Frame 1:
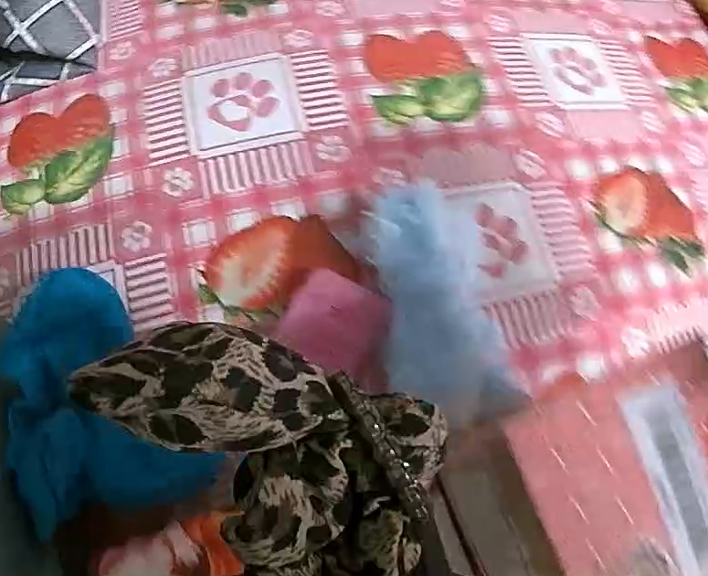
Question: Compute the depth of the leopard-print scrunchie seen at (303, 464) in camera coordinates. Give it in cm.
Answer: 9.3

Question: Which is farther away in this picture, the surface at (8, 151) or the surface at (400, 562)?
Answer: surface at (8, 151)

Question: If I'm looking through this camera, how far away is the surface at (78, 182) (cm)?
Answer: 31.4

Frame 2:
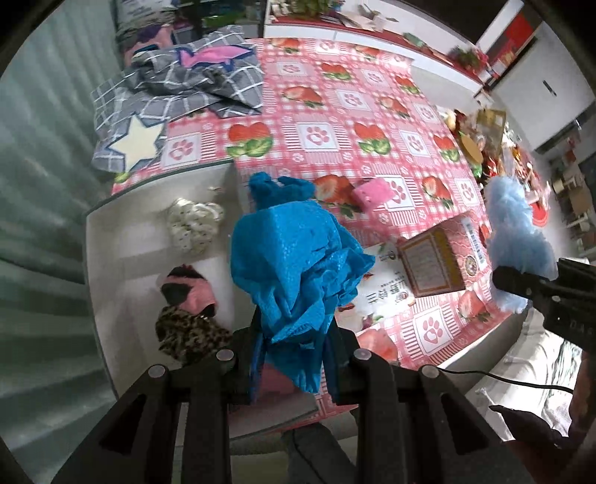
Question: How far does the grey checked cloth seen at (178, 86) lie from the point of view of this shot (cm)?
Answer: 29.3

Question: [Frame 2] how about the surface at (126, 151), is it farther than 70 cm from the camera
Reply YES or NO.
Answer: NO

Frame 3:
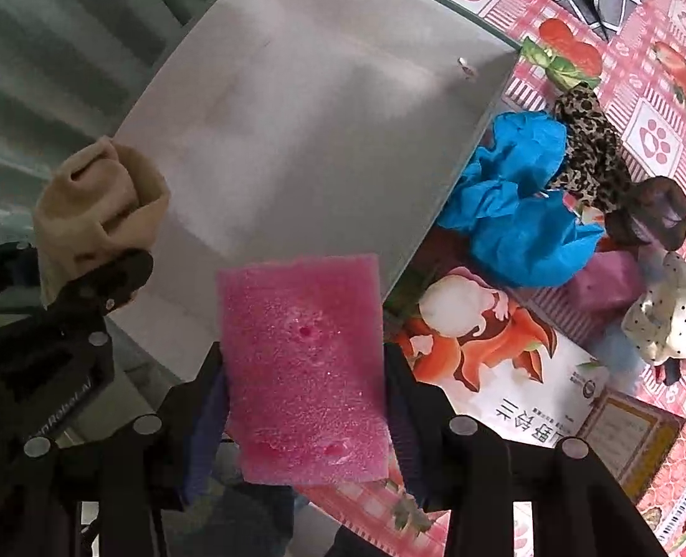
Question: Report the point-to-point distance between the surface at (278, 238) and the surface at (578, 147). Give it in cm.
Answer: 25.4

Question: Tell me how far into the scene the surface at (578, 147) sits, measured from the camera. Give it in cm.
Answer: 25.4

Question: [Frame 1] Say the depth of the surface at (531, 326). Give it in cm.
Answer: 30.5

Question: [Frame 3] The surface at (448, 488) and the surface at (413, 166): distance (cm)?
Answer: 25.4

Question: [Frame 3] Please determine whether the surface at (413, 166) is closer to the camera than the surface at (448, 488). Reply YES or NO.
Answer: NO

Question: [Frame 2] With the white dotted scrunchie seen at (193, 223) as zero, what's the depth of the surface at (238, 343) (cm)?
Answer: -16.9

